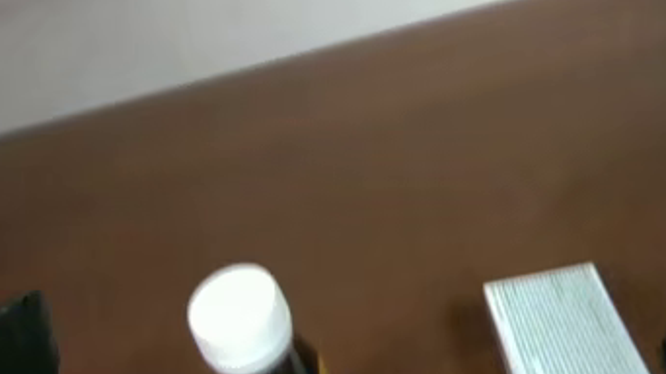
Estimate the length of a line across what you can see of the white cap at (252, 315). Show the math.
Actual span ≈ 2.6 cm
Edge pixels: (196, 344), (283, 300)
Apparent span = √((283 - 196)² + (344 - 300)²) = 97 px
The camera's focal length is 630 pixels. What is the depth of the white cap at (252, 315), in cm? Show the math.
Distance = focal length · actual span / apparent span = 630 · 2.6 / 97 = 16.9 cm
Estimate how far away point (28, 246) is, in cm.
46.5
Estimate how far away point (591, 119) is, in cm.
43.6
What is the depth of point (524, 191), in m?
0.39
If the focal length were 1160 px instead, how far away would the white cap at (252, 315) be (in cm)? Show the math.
Distance = focal length · actual span / apparent span = 1160 · 2.6 / 97 = 31.1 cm
